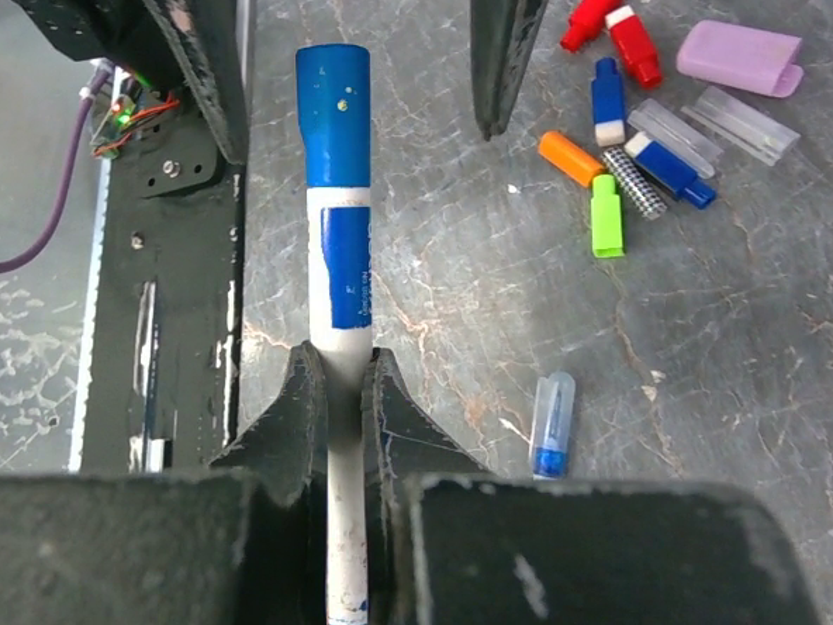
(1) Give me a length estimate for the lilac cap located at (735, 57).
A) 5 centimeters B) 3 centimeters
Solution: A
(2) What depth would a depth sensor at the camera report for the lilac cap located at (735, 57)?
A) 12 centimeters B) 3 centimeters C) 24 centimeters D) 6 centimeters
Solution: C
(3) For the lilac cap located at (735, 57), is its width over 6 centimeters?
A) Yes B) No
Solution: B
